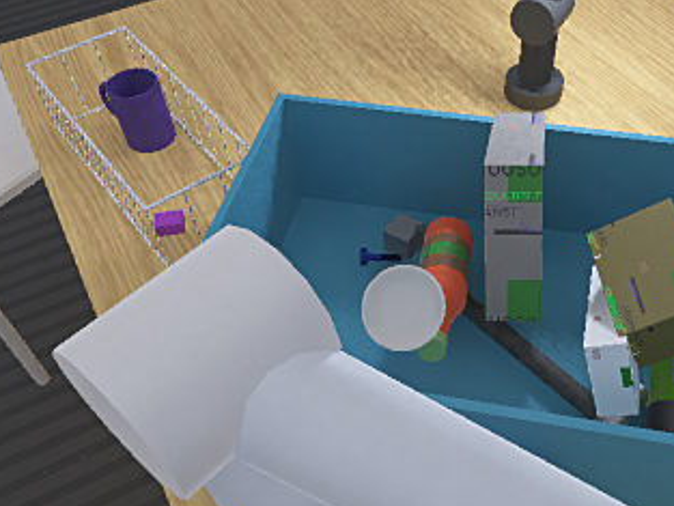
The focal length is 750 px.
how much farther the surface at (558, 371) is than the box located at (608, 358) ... 5.0 inches
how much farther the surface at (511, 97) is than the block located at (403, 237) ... 8.3 inches
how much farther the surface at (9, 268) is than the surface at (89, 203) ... 31.2 inches
